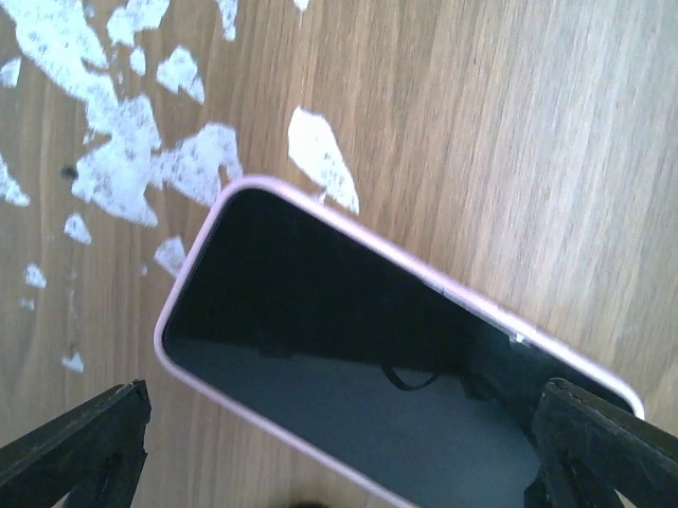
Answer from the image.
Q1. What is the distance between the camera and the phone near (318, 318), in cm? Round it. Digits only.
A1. 14

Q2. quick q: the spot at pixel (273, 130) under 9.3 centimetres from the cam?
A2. No

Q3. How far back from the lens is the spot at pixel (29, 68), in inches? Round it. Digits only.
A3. 6

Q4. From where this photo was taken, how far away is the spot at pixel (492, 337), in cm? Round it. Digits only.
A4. 14

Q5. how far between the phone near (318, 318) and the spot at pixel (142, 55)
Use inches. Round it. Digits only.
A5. 4

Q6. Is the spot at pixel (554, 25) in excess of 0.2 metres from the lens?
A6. No

